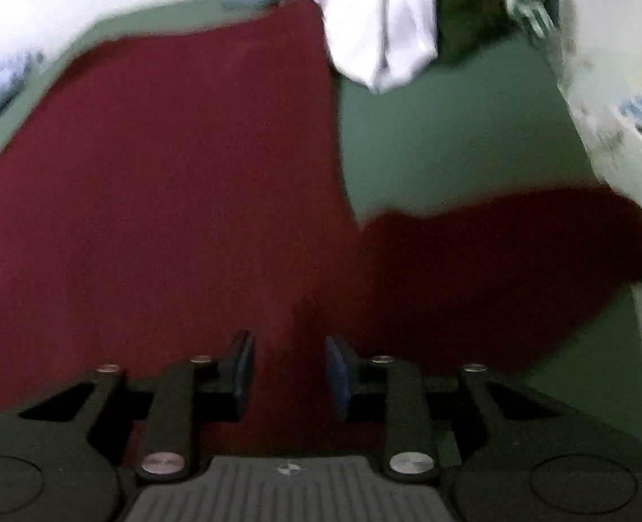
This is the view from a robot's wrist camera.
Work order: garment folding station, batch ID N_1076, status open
How far is the green table at 453,135 from me, looking through this camera?
=> 10.8 in
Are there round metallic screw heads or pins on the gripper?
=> Yes, there are several.
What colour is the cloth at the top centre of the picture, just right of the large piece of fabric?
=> The cloth at the top centre is white.
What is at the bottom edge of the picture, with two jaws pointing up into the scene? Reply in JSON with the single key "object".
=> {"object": "robot gripper"}
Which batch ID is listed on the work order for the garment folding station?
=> The batch ID listed is N_1076.
